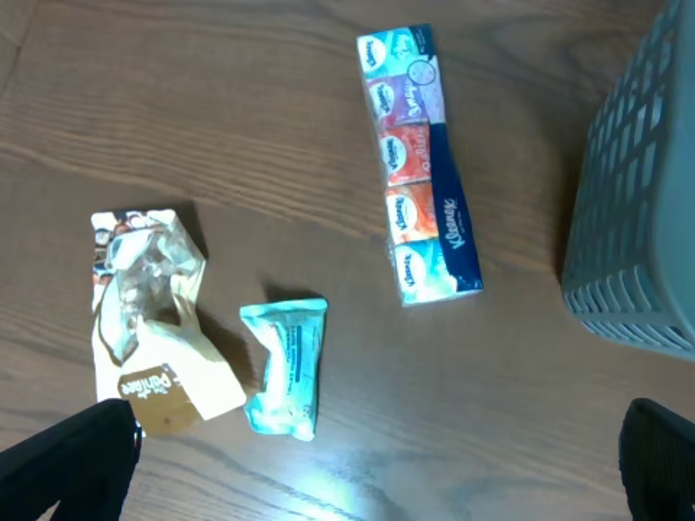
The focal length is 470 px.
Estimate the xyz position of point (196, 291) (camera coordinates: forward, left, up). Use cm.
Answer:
(48.4, 15.4, -3.2)

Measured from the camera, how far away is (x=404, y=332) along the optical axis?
18.07 inches

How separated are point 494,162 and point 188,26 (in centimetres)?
38.1

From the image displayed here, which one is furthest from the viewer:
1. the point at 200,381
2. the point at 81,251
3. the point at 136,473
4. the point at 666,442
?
the point at 81,251

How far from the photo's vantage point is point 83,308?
1.623 feet

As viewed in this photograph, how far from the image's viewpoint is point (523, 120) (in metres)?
0.487

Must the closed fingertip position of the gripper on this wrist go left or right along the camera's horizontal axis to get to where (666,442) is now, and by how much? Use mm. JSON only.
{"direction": "right", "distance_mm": 53}

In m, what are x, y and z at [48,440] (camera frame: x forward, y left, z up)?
(0.075, 0.047, -0.029)

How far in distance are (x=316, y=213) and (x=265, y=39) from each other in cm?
21.4

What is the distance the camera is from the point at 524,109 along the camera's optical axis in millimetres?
489

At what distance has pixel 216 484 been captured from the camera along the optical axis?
17.74 inches

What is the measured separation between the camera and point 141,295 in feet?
1.474

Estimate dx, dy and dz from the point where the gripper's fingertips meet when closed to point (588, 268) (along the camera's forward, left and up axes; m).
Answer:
(0.250, -0.178, 0.028)

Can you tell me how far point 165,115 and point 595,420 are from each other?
54.2 cm

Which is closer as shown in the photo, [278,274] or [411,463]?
[411,463]

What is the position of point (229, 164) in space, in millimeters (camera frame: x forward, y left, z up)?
(508, 127, 104)

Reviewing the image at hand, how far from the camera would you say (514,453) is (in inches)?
16.92

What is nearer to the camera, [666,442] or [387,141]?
[666,442]

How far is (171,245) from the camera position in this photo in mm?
455

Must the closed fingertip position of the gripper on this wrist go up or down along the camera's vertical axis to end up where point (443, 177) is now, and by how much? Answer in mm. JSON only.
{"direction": "up", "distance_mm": 109}

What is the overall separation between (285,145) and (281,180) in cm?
3.9

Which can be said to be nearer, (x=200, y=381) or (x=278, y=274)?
(x=200, y=381)

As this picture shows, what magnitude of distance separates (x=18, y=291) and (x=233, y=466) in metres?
0.298

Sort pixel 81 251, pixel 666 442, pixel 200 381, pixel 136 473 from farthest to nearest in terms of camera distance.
1. pixel 81 251
2. pixel 136 473
3. pixel 200 381
4. pixel 666 442

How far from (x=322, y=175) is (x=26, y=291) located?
33.8 centimetres

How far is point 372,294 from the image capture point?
1.537ft

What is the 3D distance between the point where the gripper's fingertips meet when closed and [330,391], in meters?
0.373
